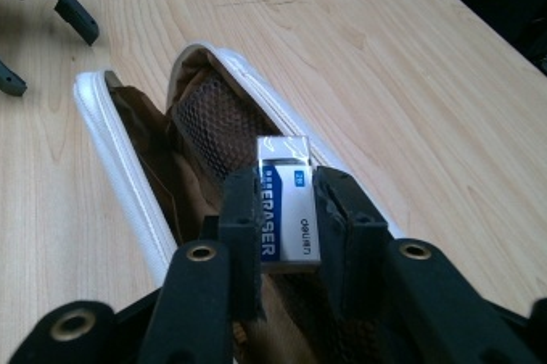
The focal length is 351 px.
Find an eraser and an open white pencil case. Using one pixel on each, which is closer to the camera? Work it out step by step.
Eraser: pixel (287, 208), depth ≈ 9.2 cm
Open white pencil case: pixel (116, 150), depth ≈ 12.8 cm
Comparison: 9.2 < 12.8
Closer: eraser
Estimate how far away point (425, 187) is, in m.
0.27
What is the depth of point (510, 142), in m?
0.31
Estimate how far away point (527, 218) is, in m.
0.26
